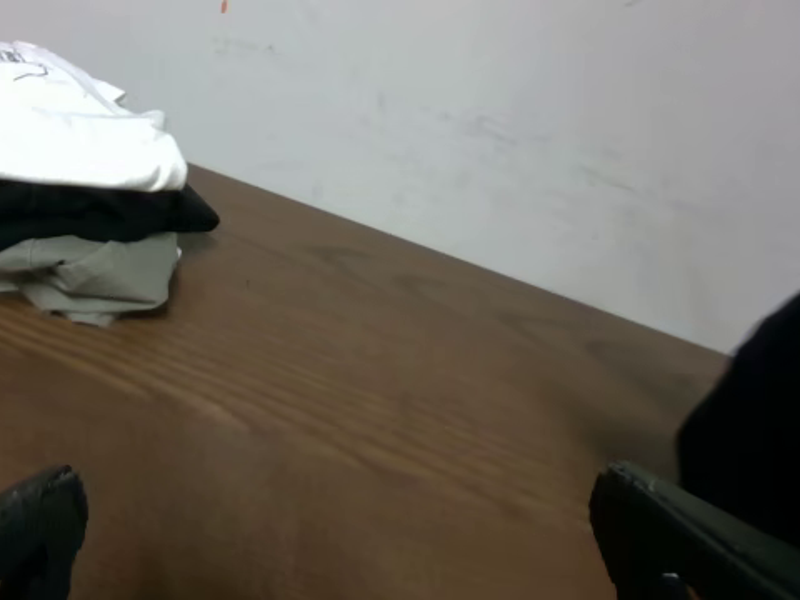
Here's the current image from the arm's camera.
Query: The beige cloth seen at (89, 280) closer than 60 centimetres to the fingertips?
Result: Yes
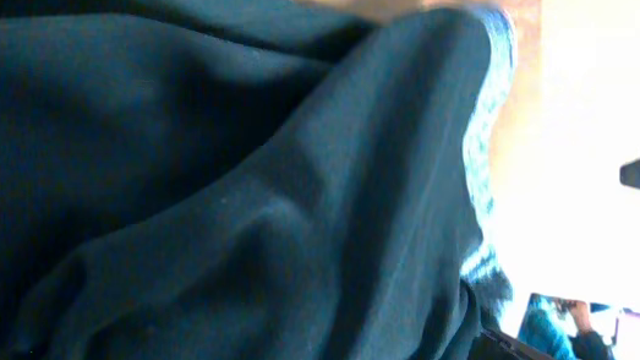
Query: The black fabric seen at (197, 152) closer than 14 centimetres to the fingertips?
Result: Yes
